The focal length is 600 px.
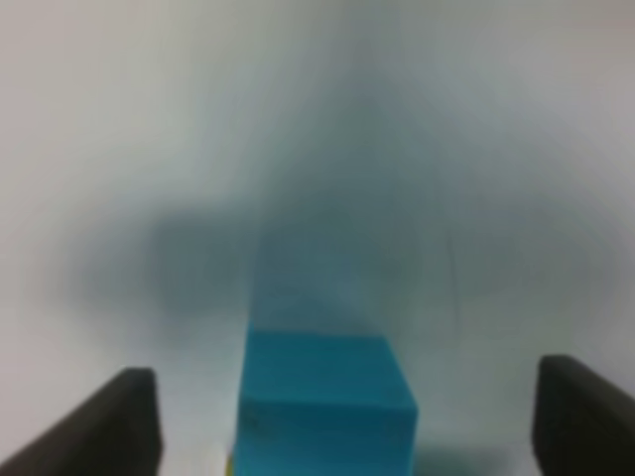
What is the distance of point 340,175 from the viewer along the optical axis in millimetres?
150

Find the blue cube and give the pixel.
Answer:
(322, 402)

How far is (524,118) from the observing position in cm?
14.6

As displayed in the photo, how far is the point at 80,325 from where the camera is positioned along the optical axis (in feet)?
0.52

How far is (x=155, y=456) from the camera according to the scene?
11.7cm

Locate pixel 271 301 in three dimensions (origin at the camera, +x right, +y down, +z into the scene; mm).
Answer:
(-13, 17, 159)

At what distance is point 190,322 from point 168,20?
0.07m

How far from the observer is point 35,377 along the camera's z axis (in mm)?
160

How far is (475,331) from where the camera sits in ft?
0.52

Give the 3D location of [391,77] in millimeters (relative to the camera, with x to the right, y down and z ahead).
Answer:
(17, -38, 143)

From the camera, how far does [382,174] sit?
0.15m

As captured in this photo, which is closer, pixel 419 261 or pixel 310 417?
pixel 310 417

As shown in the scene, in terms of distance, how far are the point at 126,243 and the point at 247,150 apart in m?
0.04

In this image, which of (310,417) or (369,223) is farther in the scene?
(369,223)

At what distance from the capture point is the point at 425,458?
166mm

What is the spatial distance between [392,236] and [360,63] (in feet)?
0.14

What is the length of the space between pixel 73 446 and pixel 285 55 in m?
0.10
